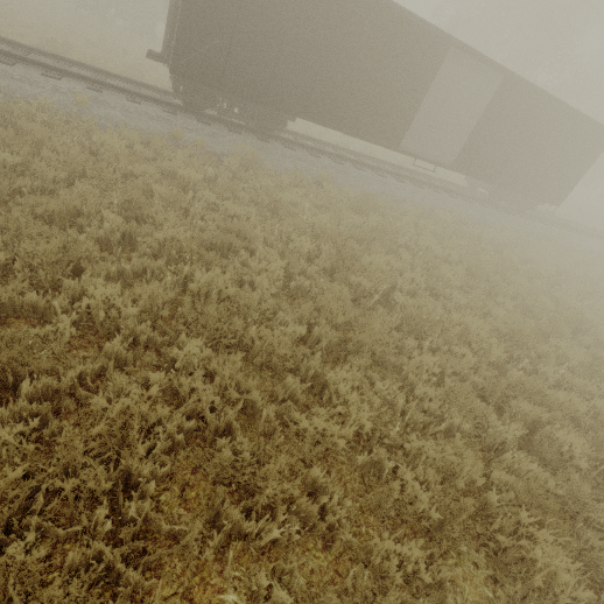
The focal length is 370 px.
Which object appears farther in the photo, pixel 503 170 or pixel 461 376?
pixel 503 170

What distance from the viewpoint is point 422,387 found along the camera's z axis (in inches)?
222

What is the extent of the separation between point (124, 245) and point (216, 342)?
2.56 m

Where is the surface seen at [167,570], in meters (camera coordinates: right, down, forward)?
(-1.03, 2.03, 2.98)

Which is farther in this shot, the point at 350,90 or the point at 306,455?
the point at 350,90

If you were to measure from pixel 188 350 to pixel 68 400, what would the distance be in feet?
3.90

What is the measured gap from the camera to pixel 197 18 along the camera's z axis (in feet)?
28.3

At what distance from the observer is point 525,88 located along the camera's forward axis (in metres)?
13.2

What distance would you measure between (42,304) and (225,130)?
8.93m

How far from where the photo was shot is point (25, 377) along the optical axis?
3.52 meters

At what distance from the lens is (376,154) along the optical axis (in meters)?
18.7

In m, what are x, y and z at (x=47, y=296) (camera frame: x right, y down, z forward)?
(-2.86, -0.07, 4.09)

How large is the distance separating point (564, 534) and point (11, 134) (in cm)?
967

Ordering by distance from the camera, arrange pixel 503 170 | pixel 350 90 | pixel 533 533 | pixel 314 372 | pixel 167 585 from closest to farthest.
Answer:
pixel 167 585 → pixel 533 533 → pixel 314 372 → pixel 350 90 → pixel 503 170

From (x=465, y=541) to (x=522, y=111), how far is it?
1536 centimetres

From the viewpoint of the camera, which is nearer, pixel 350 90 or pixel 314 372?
pixel 314 372

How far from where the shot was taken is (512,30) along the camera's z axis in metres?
27.6

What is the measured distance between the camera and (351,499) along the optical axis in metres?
3.66

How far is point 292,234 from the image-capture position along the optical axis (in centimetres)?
781

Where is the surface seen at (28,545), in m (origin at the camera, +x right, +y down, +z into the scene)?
(-1.71, 1.51, 2.40)

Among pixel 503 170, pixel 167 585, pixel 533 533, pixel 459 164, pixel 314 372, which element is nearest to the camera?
pixel 167 585

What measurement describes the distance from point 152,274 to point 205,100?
25.6 ft

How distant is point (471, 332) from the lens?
22.5 ft
